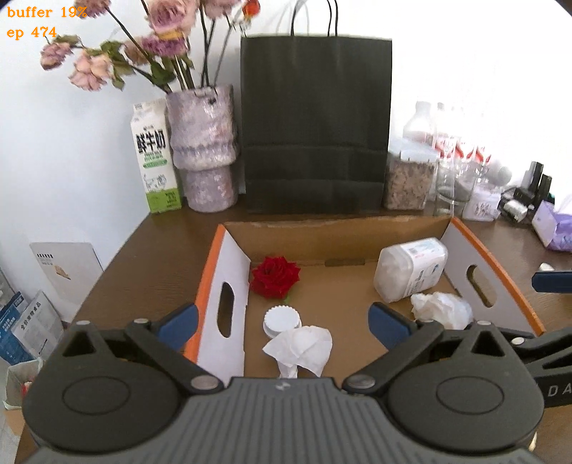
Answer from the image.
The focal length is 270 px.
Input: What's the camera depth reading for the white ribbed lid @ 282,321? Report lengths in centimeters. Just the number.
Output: 27
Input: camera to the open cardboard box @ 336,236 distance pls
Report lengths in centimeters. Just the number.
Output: 34
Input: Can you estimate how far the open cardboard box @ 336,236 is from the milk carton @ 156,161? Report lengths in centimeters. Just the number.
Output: 37
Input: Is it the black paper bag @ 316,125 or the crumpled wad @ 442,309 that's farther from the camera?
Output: black paper bag
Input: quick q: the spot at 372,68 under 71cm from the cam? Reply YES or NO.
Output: YES
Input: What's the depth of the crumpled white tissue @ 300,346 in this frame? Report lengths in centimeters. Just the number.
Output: 23
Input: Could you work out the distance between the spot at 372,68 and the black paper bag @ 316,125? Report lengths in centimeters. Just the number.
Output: 14
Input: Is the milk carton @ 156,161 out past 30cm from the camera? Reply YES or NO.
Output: YES
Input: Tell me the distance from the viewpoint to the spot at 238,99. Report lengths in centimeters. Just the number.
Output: 45
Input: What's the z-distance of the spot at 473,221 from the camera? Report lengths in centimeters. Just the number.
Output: 46
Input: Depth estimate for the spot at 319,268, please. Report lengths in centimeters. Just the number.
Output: 36
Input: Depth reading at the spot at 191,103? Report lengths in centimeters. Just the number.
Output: 38
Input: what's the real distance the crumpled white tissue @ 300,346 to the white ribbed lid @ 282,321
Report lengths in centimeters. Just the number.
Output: 4
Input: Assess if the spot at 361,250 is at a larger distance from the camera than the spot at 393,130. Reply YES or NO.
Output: NO
